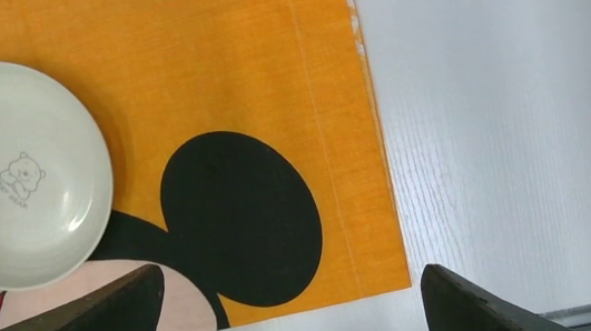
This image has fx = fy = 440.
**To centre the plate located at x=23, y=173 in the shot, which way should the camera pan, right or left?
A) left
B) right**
A

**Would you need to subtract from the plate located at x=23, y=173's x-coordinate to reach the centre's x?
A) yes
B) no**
B

